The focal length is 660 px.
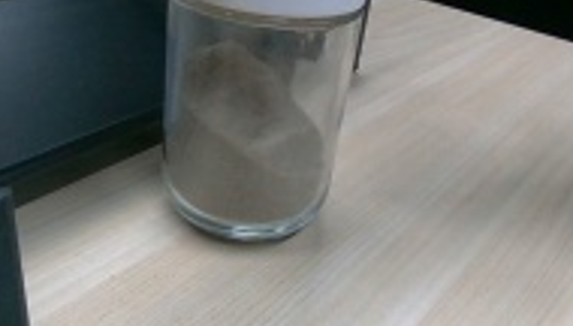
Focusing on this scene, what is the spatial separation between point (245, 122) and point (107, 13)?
0.22 metres

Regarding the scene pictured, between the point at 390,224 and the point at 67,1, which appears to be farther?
the point at 67,1

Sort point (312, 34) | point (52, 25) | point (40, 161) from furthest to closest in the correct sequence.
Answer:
1. point (52, 25)
2. point (40, 161)
3. point (312, 34)

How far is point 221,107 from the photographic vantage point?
19.7 centimetres

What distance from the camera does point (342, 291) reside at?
0.21m

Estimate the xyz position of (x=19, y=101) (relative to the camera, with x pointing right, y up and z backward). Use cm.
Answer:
(-11.3, 2.6, -27.6)

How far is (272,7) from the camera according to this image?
17.6cm

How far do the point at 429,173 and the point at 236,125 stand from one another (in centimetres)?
11.8

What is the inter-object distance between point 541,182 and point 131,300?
0.617 feet

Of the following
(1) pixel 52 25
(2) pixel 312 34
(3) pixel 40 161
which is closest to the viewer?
(2) pixel 312 34

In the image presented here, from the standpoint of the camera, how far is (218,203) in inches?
8.40

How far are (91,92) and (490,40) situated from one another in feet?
0.95

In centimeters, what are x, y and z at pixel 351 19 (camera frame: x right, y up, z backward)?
(1.9, 4.2, -19.2)

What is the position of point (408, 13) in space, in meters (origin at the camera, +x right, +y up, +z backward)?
(0.093, 0.114, -0.500)

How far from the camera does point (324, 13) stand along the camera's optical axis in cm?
18.1

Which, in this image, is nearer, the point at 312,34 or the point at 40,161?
the point at 312,34

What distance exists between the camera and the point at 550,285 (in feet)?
0.74

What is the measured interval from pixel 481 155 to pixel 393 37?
160mm

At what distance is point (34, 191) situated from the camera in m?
0.23

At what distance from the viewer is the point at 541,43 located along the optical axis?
470 mm

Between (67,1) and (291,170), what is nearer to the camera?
(291,170)

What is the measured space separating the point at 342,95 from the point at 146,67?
0.469 feet

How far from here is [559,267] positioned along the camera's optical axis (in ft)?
0.77
